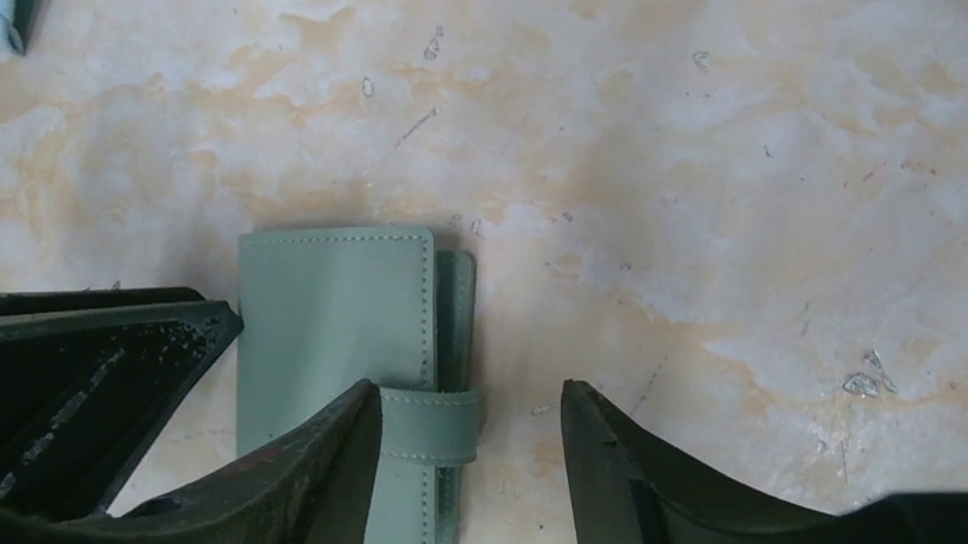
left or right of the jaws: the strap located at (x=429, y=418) From what I can see, left.
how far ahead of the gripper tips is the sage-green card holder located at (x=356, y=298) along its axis Roughly 0.039 metres ahead of the tips.
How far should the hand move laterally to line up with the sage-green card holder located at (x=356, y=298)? Something like 0.036 metres left.
